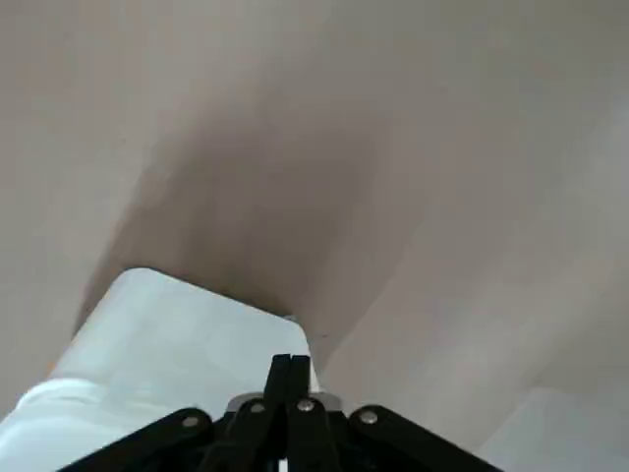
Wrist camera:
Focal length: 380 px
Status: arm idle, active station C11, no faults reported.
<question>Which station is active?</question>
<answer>Station C11</answer>
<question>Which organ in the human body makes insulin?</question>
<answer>The pancreas</answer>
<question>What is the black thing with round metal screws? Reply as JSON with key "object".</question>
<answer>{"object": "robot gripper"}</answer>
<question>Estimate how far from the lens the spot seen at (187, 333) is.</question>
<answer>~197mm</answer>
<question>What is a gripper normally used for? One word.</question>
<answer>Grasping</answer>
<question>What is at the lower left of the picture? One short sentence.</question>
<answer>It is a smooth white object with rounded corners, possibly a plastic container.</answer>
